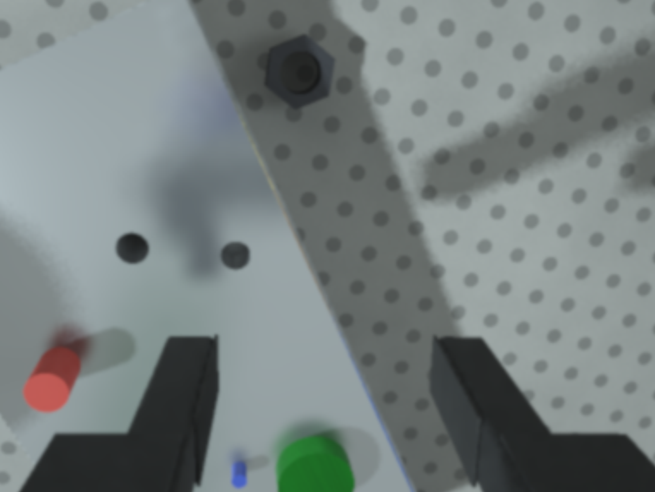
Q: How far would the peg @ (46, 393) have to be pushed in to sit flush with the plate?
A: 15 mm
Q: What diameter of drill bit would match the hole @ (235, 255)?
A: 9 mm
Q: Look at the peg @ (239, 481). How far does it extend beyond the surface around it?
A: 6 mm
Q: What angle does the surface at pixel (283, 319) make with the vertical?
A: 90 deg
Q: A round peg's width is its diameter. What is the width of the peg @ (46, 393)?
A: 12 mm
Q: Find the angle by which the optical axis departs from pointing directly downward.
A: 21 deg
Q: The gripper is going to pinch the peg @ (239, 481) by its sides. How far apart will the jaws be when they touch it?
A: 5 mm
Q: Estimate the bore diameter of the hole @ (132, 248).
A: 9 mm
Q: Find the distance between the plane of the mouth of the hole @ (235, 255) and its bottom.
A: 12 mm
